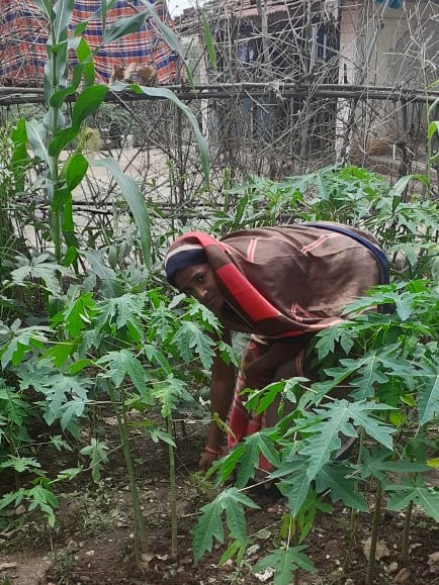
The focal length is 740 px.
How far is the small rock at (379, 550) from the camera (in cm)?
256.4
